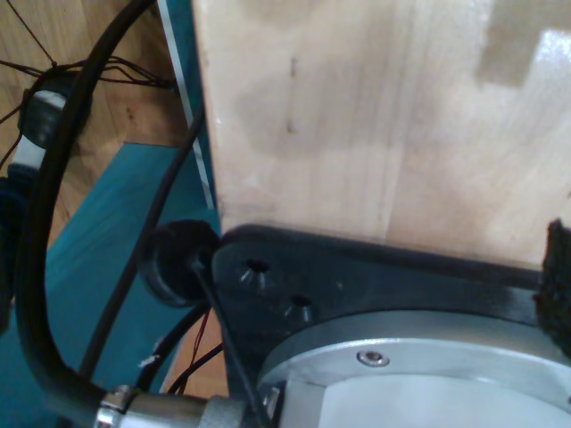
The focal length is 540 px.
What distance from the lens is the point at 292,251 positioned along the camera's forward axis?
0.425 feet

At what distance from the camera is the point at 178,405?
161 mm

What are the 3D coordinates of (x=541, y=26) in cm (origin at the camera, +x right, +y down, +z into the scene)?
(4.1, -3.0, 8.7)

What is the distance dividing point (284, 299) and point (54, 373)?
78 millimetres

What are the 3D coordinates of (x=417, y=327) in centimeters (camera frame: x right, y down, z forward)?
(3.2, 2.7, 13.1)

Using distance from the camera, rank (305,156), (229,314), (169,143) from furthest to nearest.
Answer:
(169,143) → (229,314) → (305,156)

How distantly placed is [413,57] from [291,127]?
0.028 metres

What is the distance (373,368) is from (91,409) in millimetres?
81

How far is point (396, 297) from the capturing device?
0.134 m

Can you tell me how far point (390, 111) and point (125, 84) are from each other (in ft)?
3.288

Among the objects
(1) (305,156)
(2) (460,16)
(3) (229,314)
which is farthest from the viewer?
(3) (229,314)

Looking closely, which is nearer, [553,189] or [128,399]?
[553,189]

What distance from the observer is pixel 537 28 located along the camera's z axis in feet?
0.286

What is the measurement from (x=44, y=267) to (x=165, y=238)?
0.248 ft

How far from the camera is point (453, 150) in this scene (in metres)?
0.106

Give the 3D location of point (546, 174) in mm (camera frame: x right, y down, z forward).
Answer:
(51, -8, 105)

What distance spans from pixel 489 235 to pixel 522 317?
25 millimetres

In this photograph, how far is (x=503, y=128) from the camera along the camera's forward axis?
0.100 meters

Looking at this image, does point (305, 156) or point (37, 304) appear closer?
point (305, 156)

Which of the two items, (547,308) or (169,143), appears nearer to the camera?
(547,308)

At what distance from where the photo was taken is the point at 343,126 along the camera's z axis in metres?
0.107

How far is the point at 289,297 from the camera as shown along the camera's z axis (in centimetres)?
14.3

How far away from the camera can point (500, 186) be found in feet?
0.361
